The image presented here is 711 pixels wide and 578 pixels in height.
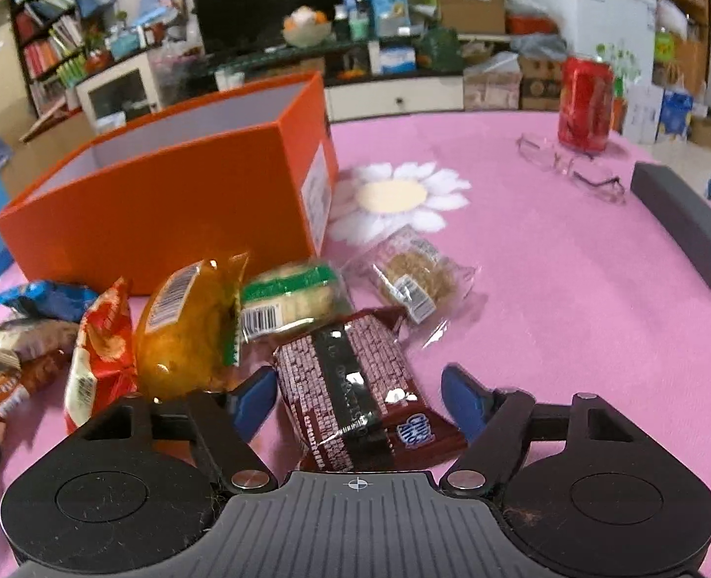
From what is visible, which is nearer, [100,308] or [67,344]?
[100,308]

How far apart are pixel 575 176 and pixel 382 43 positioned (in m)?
1.355

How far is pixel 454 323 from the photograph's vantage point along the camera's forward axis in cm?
19.3

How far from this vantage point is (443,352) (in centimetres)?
18.1

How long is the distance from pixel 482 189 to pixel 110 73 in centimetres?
189.3

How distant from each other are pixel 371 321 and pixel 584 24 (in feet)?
6.035

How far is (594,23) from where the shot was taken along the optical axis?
1070mm

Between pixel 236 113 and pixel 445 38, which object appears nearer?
pixel 236 113

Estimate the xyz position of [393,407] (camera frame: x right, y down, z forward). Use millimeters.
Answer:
(14, 45, 133)

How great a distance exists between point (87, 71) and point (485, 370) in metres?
2.139

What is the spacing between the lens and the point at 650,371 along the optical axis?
146 mm

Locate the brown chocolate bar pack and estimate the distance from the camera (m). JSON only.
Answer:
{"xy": [355, 397], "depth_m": 0.138}

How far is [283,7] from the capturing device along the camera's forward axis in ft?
4.377

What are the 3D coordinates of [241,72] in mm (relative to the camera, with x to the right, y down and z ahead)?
(-510, -957, 1368)

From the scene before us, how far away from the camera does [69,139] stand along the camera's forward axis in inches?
45.24

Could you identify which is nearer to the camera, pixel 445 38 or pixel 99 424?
pixel 99 424

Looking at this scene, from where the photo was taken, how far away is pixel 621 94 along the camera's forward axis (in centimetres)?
119.8

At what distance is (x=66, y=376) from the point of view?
0.195m
